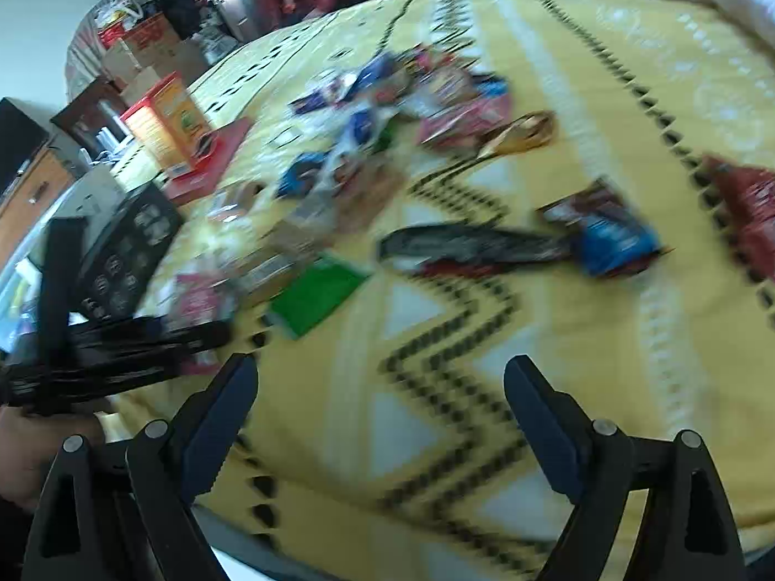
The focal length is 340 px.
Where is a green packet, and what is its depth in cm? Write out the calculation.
Location: (319, 296)
Edges: (280, 325), (349, 263)
Size in pixels = √((349 − 280)² + (325 − 263)²) = 93 px
Physical size ≈ 6.2 cm
Distance from the camera = focal length × physical size ÷ size in pixels = 340 × 6.2 ÷ 93 = 22.7 cm
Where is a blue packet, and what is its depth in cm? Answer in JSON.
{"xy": [611, 235], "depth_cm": 14.6}
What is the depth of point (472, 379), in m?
0.15
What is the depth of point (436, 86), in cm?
29.2
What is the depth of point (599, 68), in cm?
26.8
